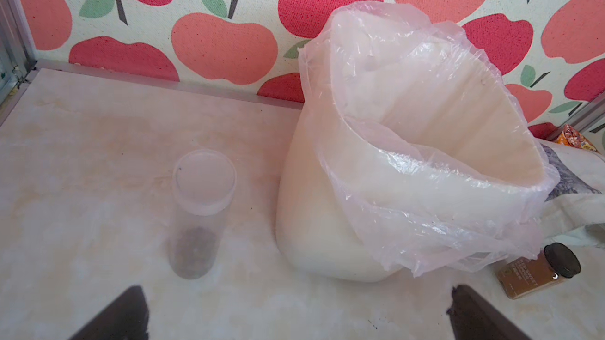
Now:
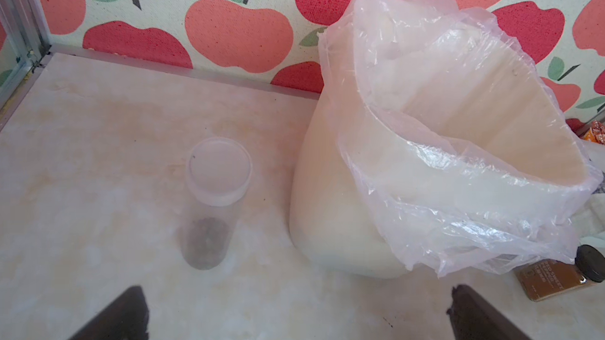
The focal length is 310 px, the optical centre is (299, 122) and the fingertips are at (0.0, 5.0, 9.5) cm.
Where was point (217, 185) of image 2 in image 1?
[203, 195]
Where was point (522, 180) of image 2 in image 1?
[485, 183]
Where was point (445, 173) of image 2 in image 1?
[414, 178]
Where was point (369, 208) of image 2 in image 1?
[347, 213]
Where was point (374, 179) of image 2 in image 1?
[350, 186]
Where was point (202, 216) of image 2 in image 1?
[189, 227]
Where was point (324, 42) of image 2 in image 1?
[303, 57]
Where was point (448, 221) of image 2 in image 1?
[418, 223]
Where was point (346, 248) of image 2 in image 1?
[330, 253]
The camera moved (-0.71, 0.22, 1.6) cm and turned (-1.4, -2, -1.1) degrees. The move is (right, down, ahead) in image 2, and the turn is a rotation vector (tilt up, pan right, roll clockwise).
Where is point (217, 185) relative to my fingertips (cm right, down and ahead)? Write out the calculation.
Same point in image 1: (203, 195)
Lens distortion: small
Without the rotation = (203, 195) rotated by (1.4, 2, 1.1) degrees = (214, 185)
Shift in x = 214 − 217 = -3 px, too small to triangulate
Depth ≈ 24.7 cm
Right of the camera ≈ -6.6 cm
Down from the camera ≈ 4.7 cm
Offset = (right, down, depth) − fingertips = (-6.6, 4.7, 24.7) − (0.0, 5.0, 9.5) = (-6.6, -0.3, 15.2) cm
Would closing now pinch that exact spot? no
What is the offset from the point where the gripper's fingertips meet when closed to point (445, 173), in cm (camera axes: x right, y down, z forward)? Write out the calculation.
Same point in image 1: (414, 178)
Lens distortion: small
Without the rotation = (414, 178) rotated by (1.4, 2, 1.1) degrees = (425, 173)
Shift in x = 425 − 445 = -20 px
Pixels from centre = 425 − 299 = 126 px
Depth = (focal length × move right − pixels from centre × move ahead) ÷ shift = (310 × (-0.71) − 126 × 1.6) ÷ (-20) = (-220.1 − 201.6) ÷ (-20) = -421.7 ÷ (-20) = 21.1 cm
Right of the camera ≈ 9.9 cm
Down from the camera ≈ 3.2 cm
Offset = (right, down, depth) − fingertips = (9.9, 3.2, 21.1) − (0.0, 5.0, 9.5) = (9.9, -1.8, 11.6) cm
Would closing now pinch that exact spot? no
